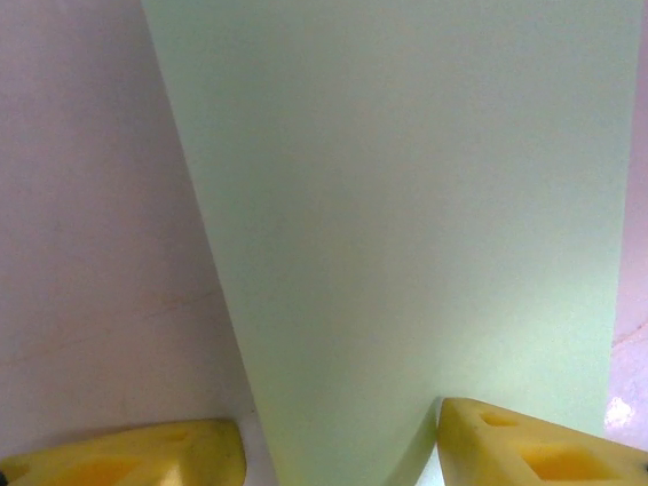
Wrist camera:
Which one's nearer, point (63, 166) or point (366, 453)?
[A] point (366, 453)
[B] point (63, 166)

B

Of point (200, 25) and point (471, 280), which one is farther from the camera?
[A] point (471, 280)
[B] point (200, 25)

A

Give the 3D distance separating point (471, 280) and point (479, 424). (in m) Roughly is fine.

0.03 metres

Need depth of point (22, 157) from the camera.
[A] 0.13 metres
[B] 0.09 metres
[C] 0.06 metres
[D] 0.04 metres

C

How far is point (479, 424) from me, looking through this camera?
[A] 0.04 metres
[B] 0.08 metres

B

